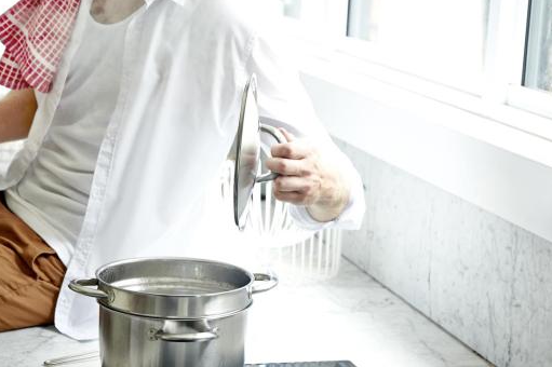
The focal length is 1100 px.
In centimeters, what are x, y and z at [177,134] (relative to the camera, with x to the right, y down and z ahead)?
(-16, -8, 183)

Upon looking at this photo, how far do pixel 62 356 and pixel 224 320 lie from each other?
1.30 feet

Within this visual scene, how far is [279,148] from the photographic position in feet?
5.16

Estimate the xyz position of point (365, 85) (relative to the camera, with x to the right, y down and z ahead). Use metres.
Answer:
(0.19, -0.21, 2.34)

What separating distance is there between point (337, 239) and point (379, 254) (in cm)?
14

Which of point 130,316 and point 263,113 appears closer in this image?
point 130,316

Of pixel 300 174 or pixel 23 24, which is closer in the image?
pixel 300 174

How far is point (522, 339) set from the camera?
70.5 inches

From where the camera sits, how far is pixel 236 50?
1.81m

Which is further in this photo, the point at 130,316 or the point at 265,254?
the point at 265,254

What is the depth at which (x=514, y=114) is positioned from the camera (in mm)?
1881

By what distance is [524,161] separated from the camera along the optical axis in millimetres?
1647

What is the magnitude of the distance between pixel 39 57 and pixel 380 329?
78 cm

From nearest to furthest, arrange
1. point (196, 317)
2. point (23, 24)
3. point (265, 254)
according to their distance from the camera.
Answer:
point (196, 317), point (23, 24), point (265, 254)

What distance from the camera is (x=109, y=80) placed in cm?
188

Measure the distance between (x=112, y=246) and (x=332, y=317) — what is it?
0.45 m

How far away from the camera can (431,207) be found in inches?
81.9

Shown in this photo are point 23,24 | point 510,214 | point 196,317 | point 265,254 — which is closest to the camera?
point 196,317

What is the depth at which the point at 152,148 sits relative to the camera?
1818 mm

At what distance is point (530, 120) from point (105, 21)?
0.74 meters

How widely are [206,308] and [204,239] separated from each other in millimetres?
492

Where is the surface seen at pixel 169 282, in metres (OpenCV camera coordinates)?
(-0.15, 0.14, 1.60)

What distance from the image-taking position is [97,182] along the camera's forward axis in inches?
71.8
